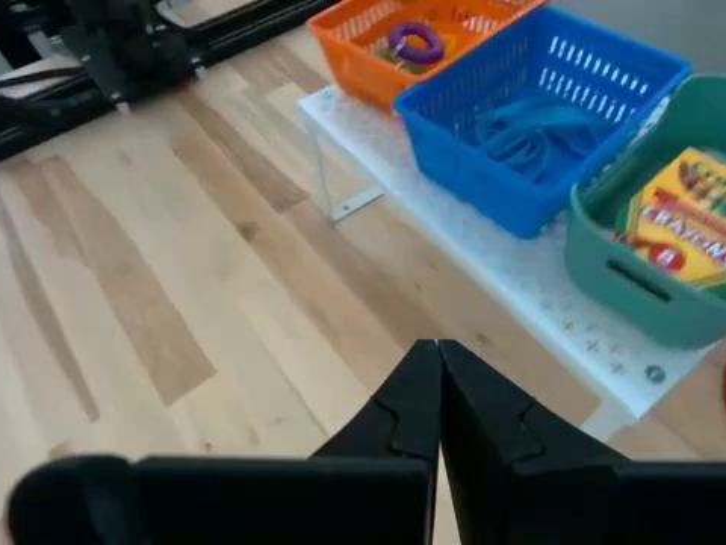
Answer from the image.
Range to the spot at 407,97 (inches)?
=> 11
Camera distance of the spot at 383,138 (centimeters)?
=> 36
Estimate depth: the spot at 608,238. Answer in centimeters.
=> 22
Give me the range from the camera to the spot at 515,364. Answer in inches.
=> 16
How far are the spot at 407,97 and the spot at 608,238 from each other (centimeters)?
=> 14
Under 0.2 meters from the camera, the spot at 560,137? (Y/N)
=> N
